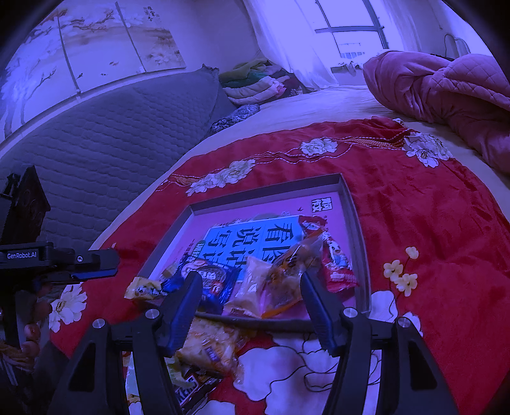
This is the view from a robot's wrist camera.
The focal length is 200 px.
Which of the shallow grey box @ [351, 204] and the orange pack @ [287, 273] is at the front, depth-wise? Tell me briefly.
Closer: the orange pack
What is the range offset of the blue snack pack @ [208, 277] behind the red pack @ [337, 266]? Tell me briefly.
4.4cm farther.
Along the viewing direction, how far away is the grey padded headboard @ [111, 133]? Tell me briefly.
Close to 64.5cm.
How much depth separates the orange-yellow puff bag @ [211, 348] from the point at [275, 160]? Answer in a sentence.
The gap is 30.2cm.
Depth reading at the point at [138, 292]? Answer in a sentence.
I'd estimate 20.4cm.
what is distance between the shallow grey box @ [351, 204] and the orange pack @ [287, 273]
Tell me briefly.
Roughly 13.1cm in a straight line.
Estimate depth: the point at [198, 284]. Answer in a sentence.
The point at [198, 284] sits about 10.9cm away.
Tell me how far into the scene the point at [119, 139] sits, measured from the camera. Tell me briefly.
Close to 68.1cm.
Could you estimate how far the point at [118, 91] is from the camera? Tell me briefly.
66.7cm, roughly.
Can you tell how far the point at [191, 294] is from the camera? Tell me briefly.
9.7cm.
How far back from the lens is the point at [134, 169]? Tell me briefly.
Roughly 74.3cm from the viewpoint.
